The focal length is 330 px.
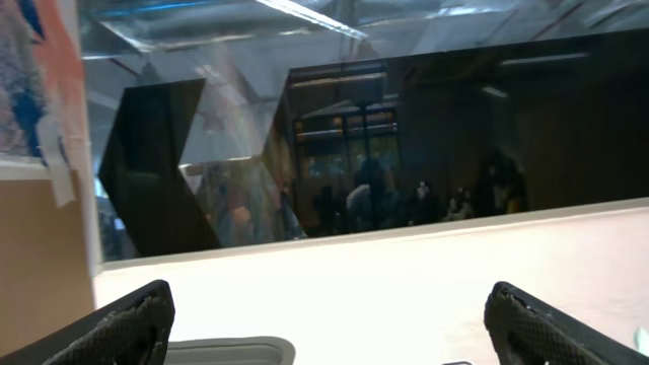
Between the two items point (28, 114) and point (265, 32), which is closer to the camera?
point (28, 114)

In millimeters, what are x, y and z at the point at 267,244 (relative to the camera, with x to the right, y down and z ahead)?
(-148, 153, 816)

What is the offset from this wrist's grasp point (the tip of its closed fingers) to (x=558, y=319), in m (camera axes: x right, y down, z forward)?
(0.050, -0.005, -0.026)

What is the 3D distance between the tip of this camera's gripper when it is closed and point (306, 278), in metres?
0.711

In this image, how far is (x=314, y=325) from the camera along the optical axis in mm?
774

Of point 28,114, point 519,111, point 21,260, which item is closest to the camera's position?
point 21,260

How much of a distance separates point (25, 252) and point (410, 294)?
0.791 metres

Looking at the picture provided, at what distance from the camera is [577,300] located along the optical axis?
769 millimetres

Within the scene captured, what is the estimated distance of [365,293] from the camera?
0.775 m

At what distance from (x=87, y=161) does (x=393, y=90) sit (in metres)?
0.770

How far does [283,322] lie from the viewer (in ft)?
2.544

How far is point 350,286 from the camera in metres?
0.776

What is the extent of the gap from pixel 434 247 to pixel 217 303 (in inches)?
20.91

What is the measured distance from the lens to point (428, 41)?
817mm

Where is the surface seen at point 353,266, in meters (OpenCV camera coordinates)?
(0.063, 0.196, 0.778)

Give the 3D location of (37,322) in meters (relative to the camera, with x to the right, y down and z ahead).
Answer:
(-0.552, 0.267, 0.622)

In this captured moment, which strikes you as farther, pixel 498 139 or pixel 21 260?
pixel 498 139

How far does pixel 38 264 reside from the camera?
0.636 m

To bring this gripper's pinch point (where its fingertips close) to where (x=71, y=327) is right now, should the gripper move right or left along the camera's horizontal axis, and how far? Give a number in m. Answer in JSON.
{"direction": "left", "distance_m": 0.052}

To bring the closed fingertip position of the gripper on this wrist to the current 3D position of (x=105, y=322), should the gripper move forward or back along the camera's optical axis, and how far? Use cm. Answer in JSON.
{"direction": "back", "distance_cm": 2.3}

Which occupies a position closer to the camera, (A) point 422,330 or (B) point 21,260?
(B) point 21,260

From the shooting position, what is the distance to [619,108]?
2.715ft

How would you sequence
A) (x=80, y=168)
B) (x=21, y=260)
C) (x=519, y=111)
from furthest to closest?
(x=519, y=111), (x=80, y=168), (x=21, y=260)

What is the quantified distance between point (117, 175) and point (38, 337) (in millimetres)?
367

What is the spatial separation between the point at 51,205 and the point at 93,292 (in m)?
0.229

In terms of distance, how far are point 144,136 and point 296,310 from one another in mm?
567

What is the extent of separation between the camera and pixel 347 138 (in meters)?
0.819
